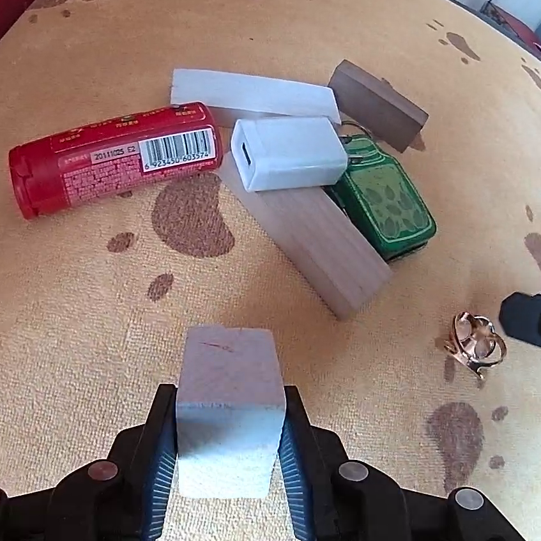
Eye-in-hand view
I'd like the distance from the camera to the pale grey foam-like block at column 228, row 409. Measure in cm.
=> 10.1 centimeters
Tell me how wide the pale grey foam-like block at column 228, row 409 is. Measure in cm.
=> 2.9 centimeters
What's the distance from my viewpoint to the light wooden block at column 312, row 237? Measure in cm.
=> 16.2 centimeters
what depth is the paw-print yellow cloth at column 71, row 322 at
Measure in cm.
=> 15.0 centimeters
